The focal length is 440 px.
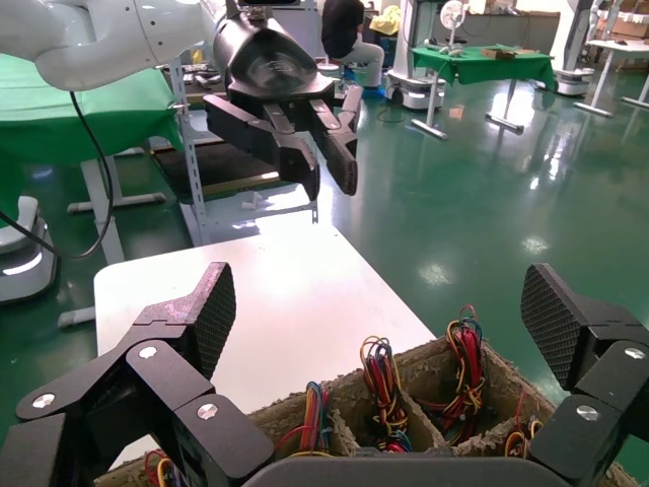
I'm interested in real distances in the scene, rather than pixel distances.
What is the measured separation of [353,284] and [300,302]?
0.413ft

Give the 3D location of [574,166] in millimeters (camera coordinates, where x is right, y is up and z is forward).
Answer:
(1884, 577, 3222)

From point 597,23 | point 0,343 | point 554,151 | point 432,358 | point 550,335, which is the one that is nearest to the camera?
point 550,335

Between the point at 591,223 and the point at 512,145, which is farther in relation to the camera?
the point at 512,145

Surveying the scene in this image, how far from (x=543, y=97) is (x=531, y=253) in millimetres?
3240

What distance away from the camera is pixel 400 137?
3.762 metres

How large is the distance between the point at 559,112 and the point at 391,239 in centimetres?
304.8

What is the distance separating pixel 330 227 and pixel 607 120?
13.731 ft

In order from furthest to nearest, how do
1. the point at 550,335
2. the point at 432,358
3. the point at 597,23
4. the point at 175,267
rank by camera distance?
the point at 597,23
the point at 175,267
the point at 432,358
the point at 550,335

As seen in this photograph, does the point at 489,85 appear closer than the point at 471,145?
No

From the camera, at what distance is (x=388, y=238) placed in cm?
243.2

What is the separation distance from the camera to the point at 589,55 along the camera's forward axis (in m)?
5.104

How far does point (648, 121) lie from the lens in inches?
162.07

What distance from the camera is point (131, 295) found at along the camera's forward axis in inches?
36.64

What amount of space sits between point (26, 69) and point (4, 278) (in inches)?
31.18

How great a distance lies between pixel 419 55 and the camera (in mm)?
3599

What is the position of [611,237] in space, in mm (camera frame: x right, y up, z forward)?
(1629, 32, 2403)

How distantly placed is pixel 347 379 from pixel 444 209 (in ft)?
7.946

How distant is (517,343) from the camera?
1.750 meters

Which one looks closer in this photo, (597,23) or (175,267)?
(175,267)

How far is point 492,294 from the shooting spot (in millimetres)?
2019

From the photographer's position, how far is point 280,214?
1.900 metres

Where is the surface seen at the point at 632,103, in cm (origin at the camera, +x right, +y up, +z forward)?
(333.9, 151.5, 459.3)
